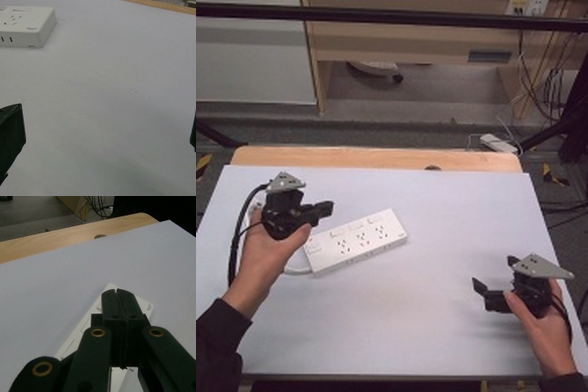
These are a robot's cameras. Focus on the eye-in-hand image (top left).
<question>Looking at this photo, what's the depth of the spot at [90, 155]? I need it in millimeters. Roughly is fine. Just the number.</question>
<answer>141</answer>
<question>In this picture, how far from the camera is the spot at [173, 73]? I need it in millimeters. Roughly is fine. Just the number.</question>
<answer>210</answer>
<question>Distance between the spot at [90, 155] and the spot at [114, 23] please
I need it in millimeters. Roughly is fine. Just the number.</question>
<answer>236</answer>
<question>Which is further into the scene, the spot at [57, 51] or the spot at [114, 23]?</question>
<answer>spot at [114, 23]</answer>
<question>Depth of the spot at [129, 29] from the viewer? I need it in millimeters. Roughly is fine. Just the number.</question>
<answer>283</answer>
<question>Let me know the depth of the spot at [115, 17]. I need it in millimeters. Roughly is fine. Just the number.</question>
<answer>314</answer>
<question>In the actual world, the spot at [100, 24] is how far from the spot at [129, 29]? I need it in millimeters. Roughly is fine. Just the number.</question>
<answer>50</answer>
